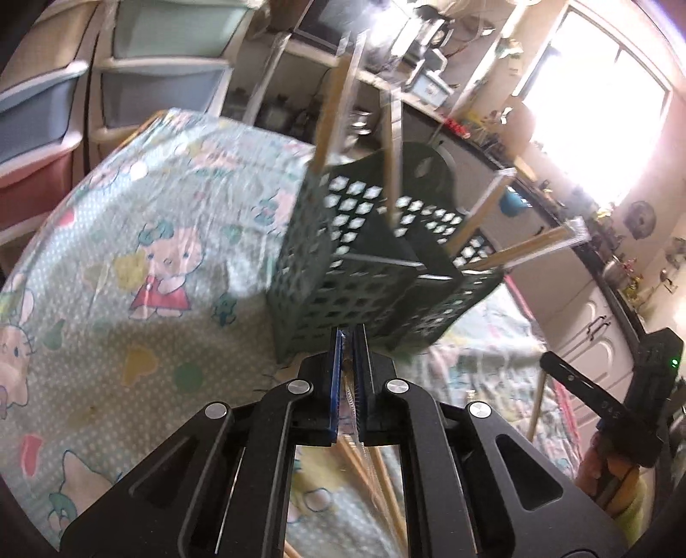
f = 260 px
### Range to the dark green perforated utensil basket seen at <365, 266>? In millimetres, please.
136

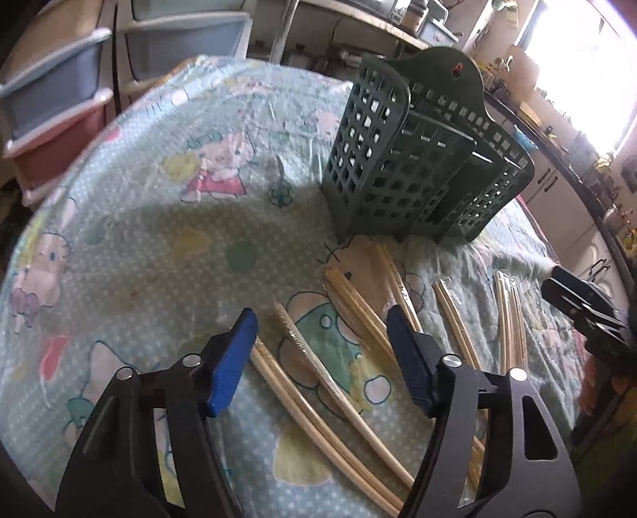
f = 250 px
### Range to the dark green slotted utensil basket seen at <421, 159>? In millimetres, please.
134

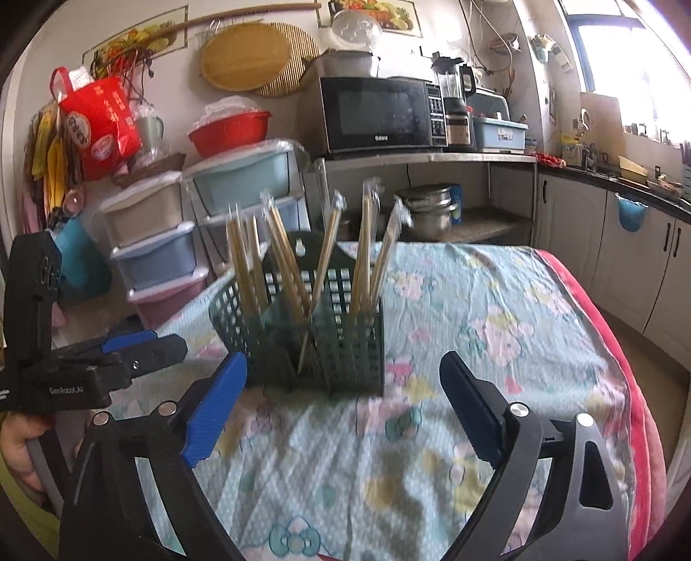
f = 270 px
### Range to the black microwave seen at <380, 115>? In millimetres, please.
730

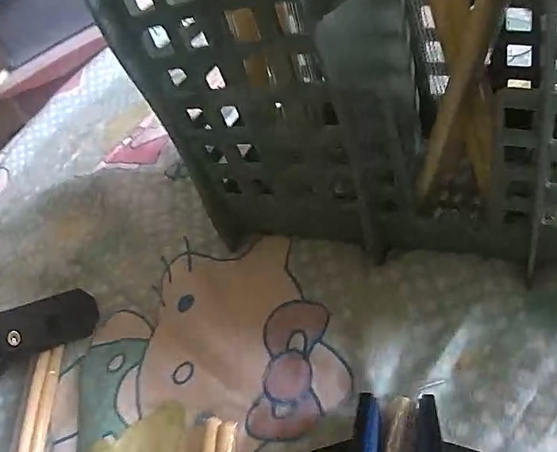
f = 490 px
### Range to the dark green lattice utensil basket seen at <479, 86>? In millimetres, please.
108

